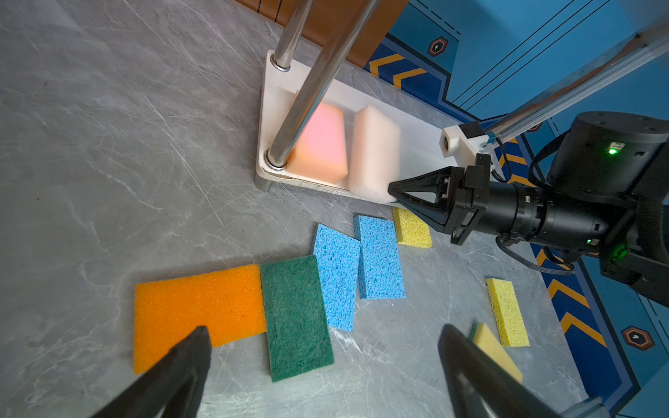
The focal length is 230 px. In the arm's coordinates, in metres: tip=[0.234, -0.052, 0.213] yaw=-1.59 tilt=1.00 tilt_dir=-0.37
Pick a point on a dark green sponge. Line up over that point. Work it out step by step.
Dark green sponge: pixel (298, 337)
Where the gripper would land: (238, 332)
Offset right in the picture ≈ 0.064 m
Offset up in the picture ≈ -0.006 m
Picture right, in the arm's axes = (cos(yaw), sin(yaw)) = (cos(-1.59), sin(-1.59)) = (-0.019, -1.000)
Picture up, in the arm's axes = (-sin(yaw), cos(yaw)) = (1.000, -0.019)
Move = offset right · picture right + offset up · picture up = 0.064 · (-0.019, -1.000) + (-0.006) · (1.000, -0.019) = (-0.007, -0.064) m
Goal = tip + move = (0.234, -0.052) + (-0.007, -0.064) = (0.227, -0.116) m
Distance to move = √((-0.007)² + (-0.064)²) = 0.064 m
Lined up to begin with (within 0.02 m)? 0.064 ≥ 0.02, so no
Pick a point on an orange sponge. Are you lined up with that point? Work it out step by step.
Orange sponge: pixel (217, 299)
Where the gripper would land: (238, 332)
Offset right in the picture ≈ -0.026 m
Offset up in the picture ≈ 0.030 m
Picture right, in the arm's axes = (cos(yaw), sin(yaw)) = (cos(-1.59), sin(-1.59)) = (-0.019, -1.000)
Picture up, in the arm's axes = (-sin(yaw), cos(yaw)) = (1.000, -0.019)
Move = offset right · picture right + offset up · picture up = -0.026 · (-0.019, -1.000) + 0.030 · (1.000, -0.019) = (0.030, 0.025) m
Goal = tip + move = (0.234, -0.052) + (0.030, 0.025) = (0.264, -0.027) m
Distance to move = √(0.030² + 0.025²) = 0.039 m
Lined up (within 0.02 m)? 0.039 ≥ 0.02, so no
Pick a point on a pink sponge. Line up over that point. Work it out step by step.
Pink sponge: pixel (317, 160)
Where the gripper would land: (238, 332)
Offset right in the picture ≈ 0.051 m
Offset up in the picture ≈ 0.170 m
Picture right, in the arm's axes = (cos(yaw), sin(yaw)) = (cos(-1.59), sin(-1.59)) = (-0.019, -1.000)
Picture up, in the arm's axes = (-sin(yaw), cos(yaw)) = (1.000, -0.019)
Move = offset right · picture right + offset up · picture up = 0.051 · (-0.019, -1.000) + 0.170 · (1.000, -0.019) = (0.169, -0.054) m
Goal = tip + move = (0.234, -0.052) + (0.169, -0.054) = (0.403, -0.106) m
Distance to move = √(0.169² + (-0.054)²) = 0.177 m
Lined up to begin with (within 0.02 m)? 0.177 ≥ 0.02, so no
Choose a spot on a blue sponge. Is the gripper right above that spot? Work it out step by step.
Blue sponge: pixel (379, 273)
Where the gripper would land: (238, 332)
Offset right in the picture ≈ 0.200 m
Offset up in the picture ≈ 0.072 m
Picture right, in the arm's axes = (cos(yaw), sin(yaw)) = (cos(-1.59), sin(-1.59)) = (-0.019, -1.000)
Picture up, in the arm's axes = (-sin(yaw), cos(yaw)) = (1.000, -0.019)
Move = offset right · picture right + offset up · picture up = 0.200 · (-0.019, -1.000) + 0.072 · (1.000, -0.019) = (0.068, -0.201) m
Goal = tip + move = (0.234, -0.052) + (0.068, -0.201) = (0.302, -0.253) m
Distance to move = √(0.068² + (-0.201)²) = 0.212 m
Lined up (within 0.02 m)? 0.212 ≥ 0.02, so no
